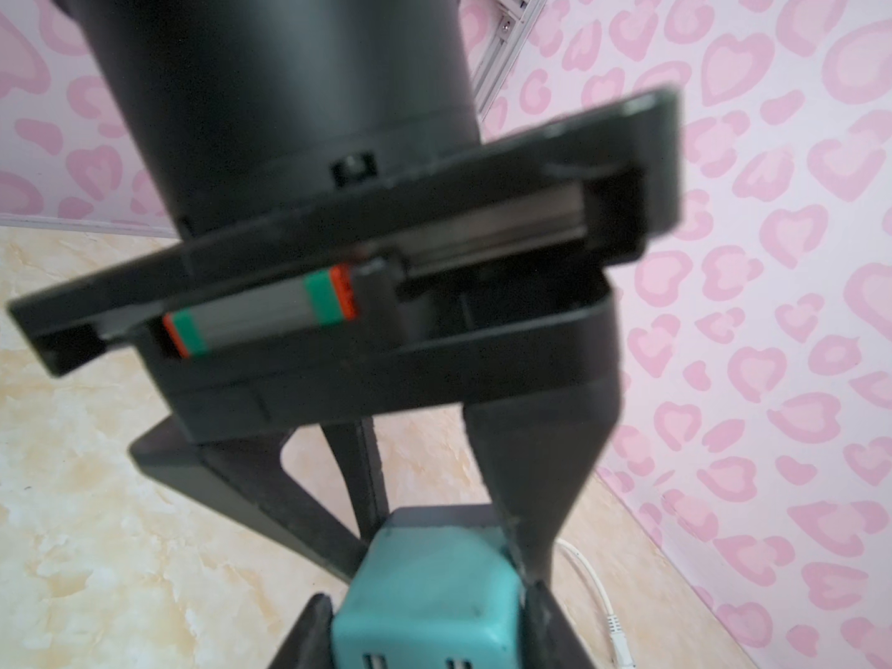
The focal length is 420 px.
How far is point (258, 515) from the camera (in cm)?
9.4
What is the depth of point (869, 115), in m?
0.426
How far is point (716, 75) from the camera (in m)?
0.504
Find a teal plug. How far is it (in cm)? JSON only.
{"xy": [426, 622], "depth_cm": 8.6}
